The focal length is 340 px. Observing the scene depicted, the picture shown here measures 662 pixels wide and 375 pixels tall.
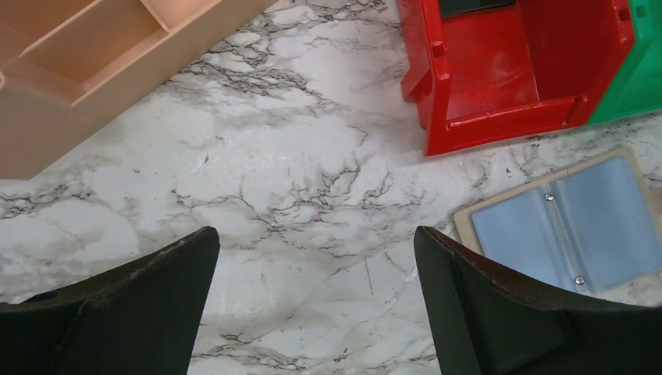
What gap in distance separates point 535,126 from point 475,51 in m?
0.079

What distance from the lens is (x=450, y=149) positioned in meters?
0.238

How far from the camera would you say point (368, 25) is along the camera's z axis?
0.886ft

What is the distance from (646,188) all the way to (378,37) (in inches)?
9.96

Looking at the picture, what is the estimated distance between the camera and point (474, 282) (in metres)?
0.090

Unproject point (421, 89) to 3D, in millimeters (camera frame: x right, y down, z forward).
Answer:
(60, -71, 234)

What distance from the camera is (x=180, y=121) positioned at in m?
0.265

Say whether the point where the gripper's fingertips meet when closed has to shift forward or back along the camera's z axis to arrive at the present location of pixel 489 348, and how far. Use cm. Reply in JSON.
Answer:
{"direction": "back", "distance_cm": 6.7}

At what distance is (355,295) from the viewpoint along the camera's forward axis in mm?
267

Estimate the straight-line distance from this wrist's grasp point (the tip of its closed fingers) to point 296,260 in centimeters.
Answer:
12.4

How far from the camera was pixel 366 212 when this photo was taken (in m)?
0.268

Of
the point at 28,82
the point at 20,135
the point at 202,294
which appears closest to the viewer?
the point at 202,294

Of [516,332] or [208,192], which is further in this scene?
[208,192]

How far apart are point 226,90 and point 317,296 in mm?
178

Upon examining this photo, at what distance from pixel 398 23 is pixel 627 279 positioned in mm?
275

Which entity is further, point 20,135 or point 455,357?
point 20,135

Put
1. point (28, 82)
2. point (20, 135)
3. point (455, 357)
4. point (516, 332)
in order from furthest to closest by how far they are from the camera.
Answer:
1. point (20, 135)
2. point (28, 82)
3. point (455, 357)
4. point (516, 332)

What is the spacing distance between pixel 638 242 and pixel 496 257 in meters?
0.119

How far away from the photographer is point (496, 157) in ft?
0.891

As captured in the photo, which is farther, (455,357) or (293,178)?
(293,178)

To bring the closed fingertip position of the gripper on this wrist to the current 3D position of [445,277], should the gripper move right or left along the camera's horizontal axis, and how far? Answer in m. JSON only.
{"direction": "right", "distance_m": 0.044}

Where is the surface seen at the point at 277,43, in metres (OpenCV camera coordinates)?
(-0.045, -0.118, 0.268)

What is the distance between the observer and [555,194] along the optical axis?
270 mm

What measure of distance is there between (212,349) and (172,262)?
19.5 centimetres

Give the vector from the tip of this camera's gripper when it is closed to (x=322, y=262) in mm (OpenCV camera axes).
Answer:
(-3, 37, 117)

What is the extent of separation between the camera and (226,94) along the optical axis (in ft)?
0.872

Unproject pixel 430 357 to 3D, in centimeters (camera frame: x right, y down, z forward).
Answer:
(7.7, 13.3, 26.9)
